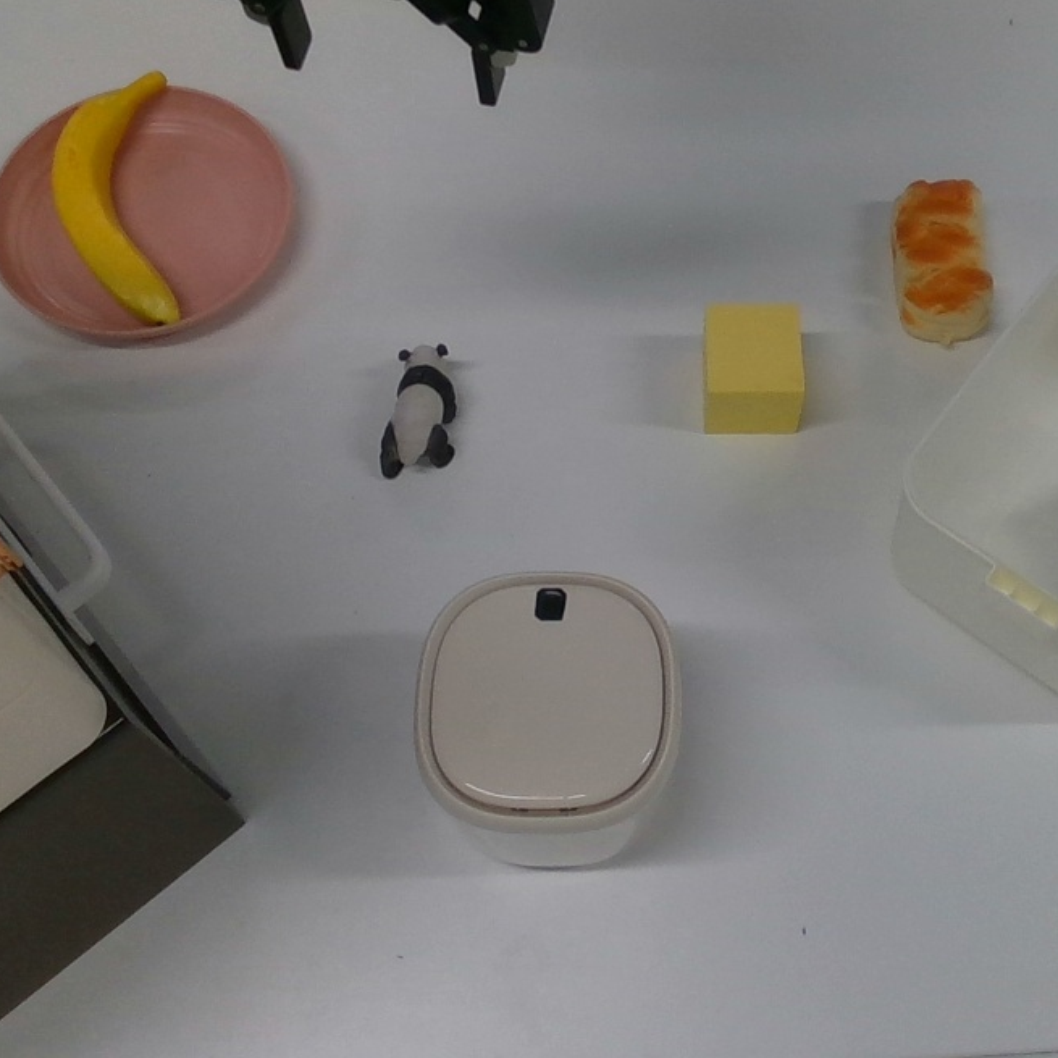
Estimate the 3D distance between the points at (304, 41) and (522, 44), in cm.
12.3
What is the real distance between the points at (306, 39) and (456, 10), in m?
0.104
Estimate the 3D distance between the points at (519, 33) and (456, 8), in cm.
2.8
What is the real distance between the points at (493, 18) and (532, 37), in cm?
2.2
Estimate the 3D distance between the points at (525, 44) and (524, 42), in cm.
0.2
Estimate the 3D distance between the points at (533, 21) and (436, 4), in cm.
4.1
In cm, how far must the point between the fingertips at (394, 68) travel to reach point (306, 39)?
4.3
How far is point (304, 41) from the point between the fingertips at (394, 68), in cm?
4.4
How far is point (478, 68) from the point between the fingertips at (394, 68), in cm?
5.4
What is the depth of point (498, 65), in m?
0.644
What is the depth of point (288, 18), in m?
0.648
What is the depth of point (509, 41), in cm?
62.0
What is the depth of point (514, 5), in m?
0.598
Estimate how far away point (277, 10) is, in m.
0.640
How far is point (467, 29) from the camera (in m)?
0.618
